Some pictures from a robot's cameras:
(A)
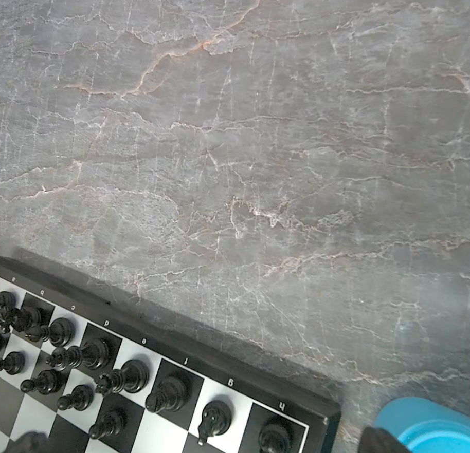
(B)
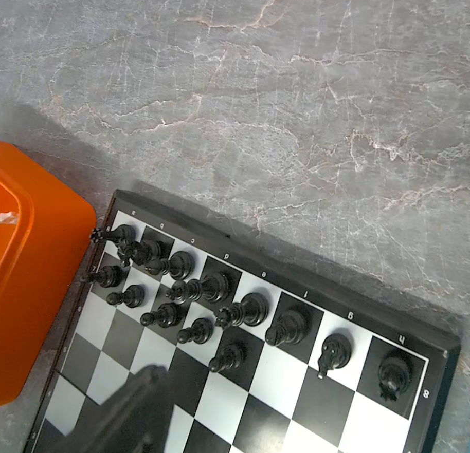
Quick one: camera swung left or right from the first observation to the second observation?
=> left
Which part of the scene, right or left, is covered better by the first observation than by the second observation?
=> right
